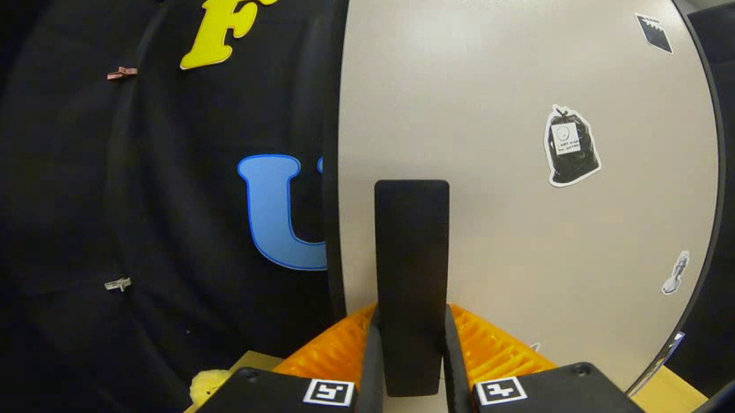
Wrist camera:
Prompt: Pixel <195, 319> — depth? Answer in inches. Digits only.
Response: 26.5

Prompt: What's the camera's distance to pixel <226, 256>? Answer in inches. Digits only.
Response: 25.6

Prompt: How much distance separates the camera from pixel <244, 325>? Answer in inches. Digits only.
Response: 26.6

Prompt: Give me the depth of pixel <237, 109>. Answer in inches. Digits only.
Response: 23.7

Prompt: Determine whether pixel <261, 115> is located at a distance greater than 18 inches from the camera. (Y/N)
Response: Y

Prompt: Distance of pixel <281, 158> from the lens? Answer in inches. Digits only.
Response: 24.4

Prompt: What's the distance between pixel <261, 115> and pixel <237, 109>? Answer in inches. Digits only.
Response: 2.7

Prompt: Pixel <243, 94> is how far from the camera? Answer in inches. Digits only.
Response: 23.5

